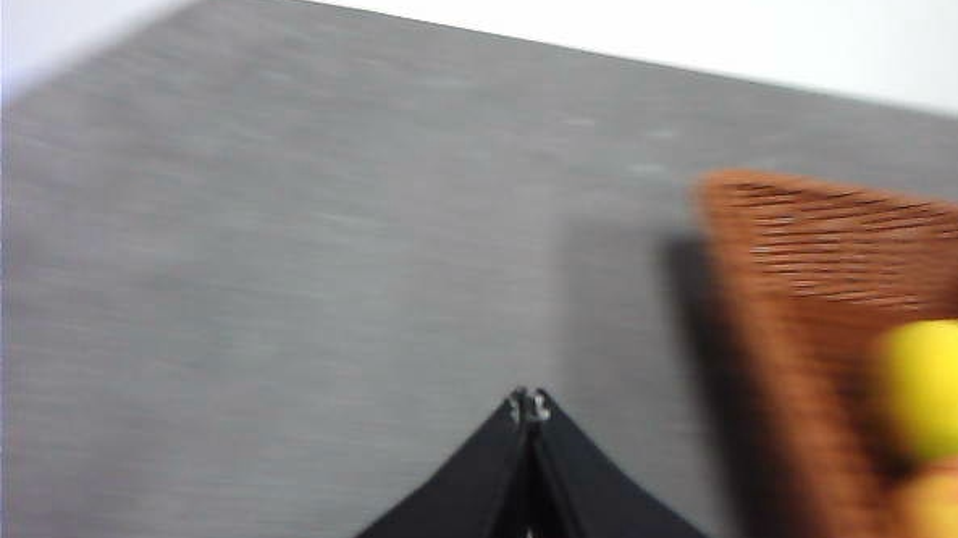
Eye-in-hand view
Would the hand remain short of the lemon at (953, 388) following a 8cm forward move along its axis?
yes

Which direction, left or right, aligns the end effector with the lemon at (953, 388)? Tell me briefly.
The answer is right.

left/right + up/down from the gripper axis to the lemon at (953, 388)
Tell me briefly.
It's 15.4cm right and 6.4cm down in the gripper's frame.

